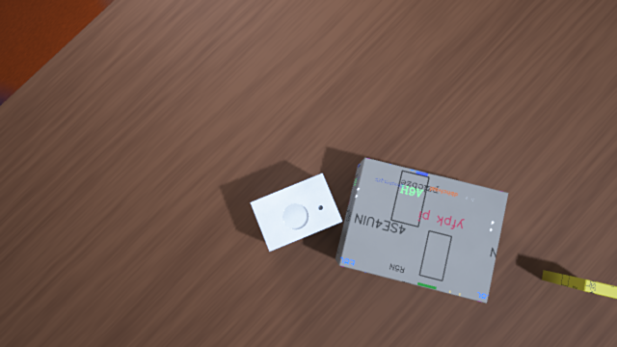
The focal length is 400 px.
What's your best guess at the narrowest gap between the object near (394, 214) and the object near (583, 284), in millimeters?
91
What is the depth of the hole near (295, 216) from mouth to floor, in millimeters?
3
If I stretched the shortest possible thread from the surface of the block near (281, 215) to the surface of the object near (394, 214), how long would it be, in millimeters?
8
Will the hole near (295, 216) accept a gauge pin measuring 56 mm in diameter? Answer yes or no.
No
